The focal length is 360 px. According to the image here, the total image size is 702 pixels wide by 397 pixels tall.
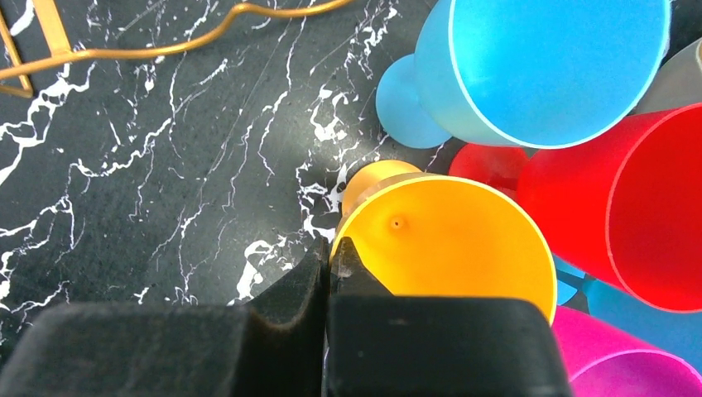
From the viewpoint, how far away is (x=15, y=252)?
0.887 feet

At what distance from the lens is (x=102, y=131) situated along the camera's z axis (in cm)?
26.6

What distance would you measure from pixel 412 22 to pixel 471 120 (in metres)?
0.183

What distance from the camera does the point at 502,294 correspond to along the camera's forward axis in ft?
0.511

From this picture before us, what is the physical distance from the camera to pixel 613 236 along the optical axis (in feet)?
0.664

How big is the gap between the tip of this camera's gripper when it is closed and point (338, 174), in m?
0.144

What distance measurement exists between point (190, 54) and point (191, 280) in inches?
6.89

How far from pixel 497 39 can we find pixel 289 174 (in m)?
0.170

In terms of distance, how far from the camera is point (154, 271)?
0.282 metres

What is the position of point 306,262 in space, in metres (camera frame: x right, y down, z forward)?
(-0.014, 0.019, 0.111)

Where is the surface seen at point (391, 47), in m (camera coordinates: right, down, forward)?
(0.032, -0.121, 0.280)

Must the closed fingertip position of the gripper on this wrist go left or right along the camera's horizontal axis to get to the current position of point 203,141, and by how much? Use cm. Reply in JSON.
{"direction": "left", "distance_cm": 10.6}

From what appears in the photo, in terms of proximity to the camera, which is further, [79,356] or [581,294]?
[581,294]

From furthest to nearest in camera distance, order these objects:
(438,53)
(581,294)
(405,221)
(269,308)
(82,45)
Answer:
1. (581,294)
2. (82,45)
3. (405,221)
4. (438,53)
5. (269,308)

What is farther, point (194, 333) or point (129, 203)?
point (129, 203)

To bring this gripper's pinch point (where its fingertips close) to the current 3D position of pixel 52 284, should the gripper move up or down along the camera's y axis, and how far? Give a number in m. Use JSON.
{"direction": "down", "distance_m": 0.047}

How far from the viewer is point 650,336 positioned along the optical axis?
176 mm

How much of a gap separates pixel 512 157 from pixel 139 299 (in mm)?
324

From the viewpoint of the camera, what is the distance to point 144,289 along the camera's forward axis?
283mm

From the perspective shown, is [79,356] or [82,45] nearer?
[79,356]

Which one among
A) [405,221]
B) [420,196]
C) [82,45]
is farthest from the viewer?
[82,45]

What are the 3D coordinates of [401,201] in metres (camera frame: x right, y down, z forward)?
(0.027, 0.000, 0.195)

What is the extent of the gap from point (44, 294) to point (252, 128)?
0.680ft

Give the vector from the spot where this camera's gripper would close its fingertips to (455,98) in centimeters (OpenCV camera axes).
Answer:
(4.6, -5.6, -1.7)

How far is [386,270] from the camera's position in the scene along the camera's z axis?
0.196 meters

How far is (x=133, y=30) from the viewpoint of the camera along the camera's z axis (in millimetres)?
260

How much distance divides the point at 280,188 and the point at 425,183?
5.88 inches
